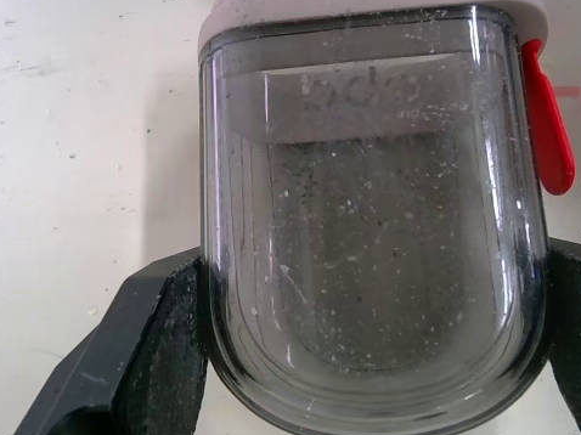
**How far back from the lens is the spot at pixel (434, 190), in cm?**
8.4 cm.

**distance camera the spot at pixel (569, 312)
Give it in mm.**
81 mm.

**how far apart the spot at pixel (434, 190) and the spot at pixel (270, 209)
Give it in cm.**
3.0 cm.

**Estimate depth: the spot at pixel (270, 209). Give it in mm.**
89 mm.

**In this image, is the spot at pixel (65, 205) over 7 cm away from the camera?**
Yes.

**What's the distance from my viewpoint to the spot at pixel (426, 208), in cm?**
8.4 cm.

